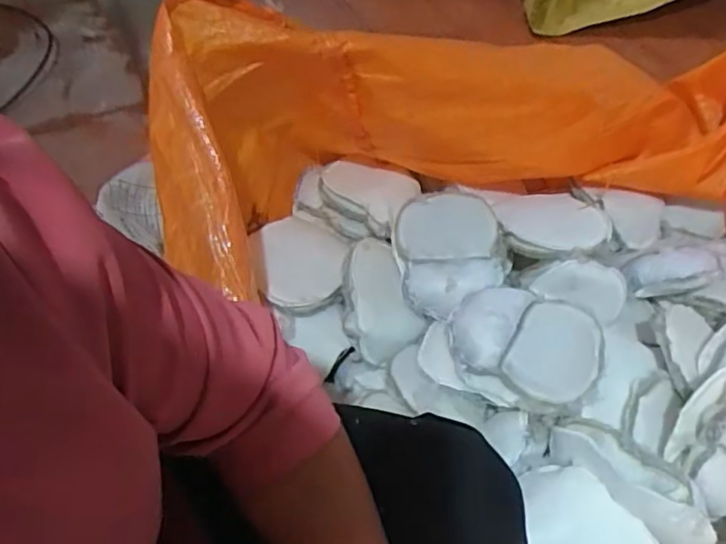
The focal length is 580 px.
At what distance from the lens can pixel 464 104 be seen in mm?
777

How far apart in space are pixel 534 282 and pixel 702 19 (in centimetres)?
154.3

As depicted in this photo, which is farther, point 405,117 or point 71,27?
point 71,27

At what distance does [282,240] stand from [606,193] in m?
0.512

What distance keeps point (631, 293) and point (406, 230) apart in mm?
343

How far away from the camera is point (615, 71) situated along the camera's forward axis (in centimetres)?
85.1

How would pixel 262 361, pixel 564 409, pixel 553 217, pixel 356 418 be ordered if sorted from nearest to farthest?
pixel 262 361 < pixel 356 418 < pixel 564 409 < pixel 553 217

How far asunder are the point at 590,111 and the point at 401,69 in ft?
1.011

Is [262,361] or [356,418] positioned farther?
[356,418]

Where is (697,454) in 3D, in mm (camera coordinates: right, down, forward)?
(365, 200, 638)

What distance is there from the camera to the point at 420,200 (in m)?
0.821

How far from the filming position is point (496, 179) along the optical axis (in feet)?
2.941

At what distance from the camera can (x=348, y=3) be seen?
162.9cm

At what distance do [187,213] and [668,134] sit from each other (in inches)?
30.36

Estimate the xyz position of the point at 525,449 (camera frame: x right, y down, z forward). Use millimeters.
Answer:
(190, 208, 683)

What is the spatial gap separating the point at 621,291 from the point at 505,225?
18.2 cm

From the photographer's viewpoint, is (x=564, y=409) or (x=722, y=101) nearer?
(x=564, y=409)

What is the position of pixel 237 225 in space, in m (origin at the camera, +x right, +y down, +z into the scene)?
(-0.148, -0.054, 0.687)

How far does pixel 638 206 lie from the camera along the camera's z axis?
36.83 inches

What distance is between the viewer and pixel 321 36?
2.236ft

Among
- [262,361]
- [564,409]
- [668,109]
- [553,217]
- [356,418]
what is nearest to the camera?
[262,361]

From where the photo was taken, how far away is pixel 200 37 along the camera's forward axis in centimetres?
65.8

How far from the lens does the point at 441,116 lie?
2.605ft
